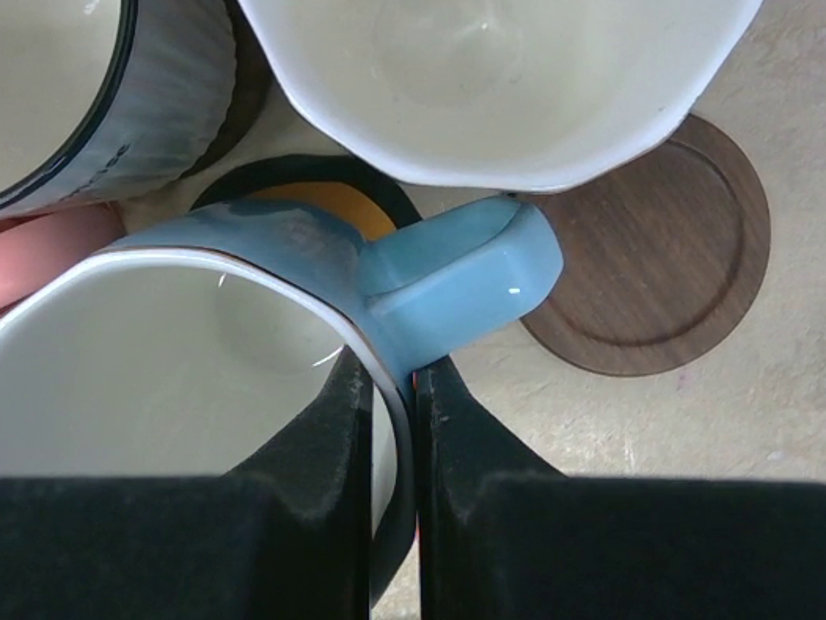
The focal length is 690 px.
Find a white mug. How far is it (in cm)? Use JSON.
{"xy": [500, 32], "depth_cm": 21.0}
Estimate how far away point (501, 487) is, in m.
0.03
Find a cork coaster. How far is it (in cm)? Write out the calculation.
Location: (661, 225)
Edges: (524, 317), (765, 203)
Size in the image = √((765 - 524)² + (317 - 203)²) = 267 px
True size ≈ 8.7 cm
Distance = focal length × true size / size in the image = 690 × 8.7 / 267 = 22.5 cm
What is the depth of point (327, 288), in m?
0.12
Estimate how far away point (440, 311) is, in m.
0.12
